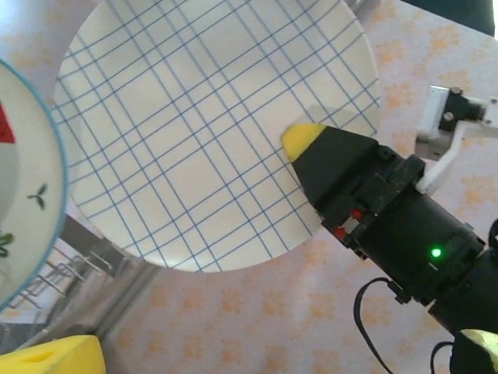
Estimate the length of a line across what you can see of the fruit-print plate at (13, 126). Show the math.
Real size ≈ 16.6 cm
Opposite edges: (6, 64), (6, 305)
Size in the image = 305 - 64 = 241 px
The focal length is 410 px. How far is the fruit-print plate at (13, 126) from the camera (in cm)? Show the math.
Depth = focal length * real size / size in the image = 410 * 16.6 / 241 = 28.2 cm
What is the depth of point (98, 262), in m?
0.468
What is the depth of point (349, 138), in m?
0.272
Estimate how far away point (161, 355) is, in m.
0.843
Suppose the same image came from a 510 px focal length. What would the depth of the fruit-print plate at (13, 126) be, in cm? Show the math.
Depth = focal length * real size / size in the image = 510 * 16.6 / 241 = 35.1 cm
